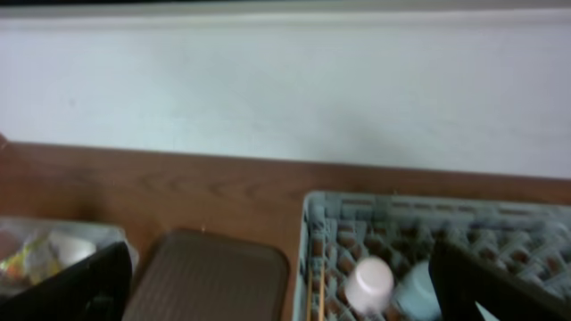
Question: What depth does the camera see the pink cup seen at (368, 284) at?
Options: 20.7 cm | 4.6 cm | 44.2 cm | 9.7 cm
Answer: 44.2 cm

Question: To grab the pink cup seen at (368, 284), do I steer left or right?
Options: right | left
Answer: right

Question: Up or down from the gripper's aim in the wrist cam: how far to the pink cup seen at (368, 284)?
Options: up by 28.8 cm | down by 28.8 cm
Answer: down by 28.8 cm

